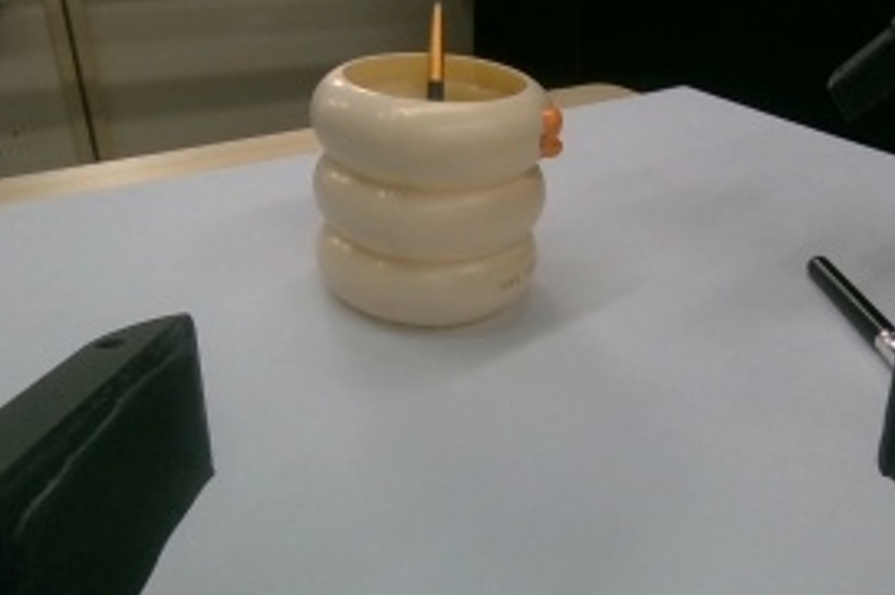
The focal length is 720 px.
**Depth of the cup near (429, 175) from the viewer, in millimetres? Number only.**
272

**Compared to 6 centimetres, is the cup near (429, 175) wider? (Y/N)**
Y

